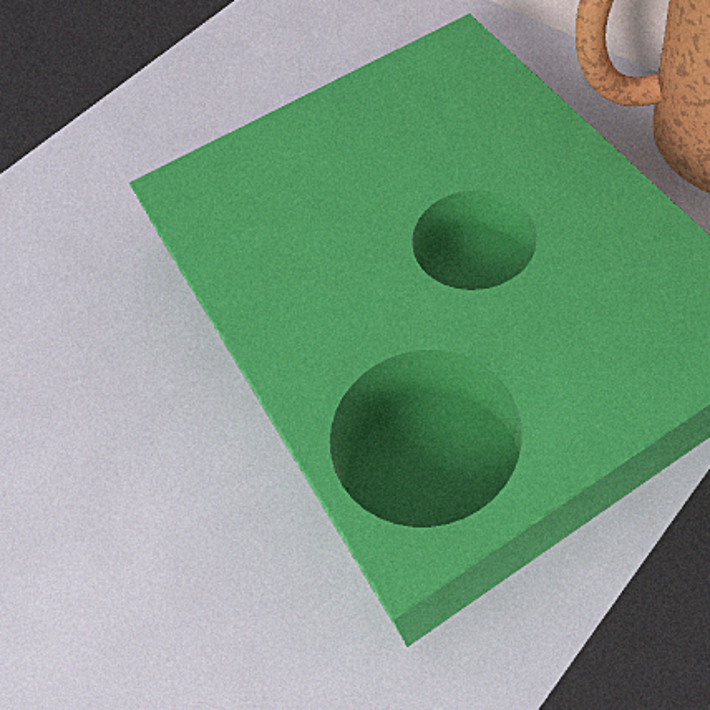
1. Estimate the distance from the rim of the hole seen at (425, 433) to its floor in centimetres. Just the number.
2.7
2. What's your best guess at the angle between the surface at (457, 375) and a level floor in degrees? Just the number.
90
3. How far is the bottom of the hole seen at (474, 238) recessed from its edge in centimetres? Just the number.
1.9
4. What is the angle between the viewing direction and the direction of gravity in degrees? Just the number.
31
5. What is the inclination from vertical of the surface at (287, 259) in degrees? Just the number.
90
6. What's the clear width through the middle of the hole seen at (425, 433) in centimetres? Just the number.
5.1
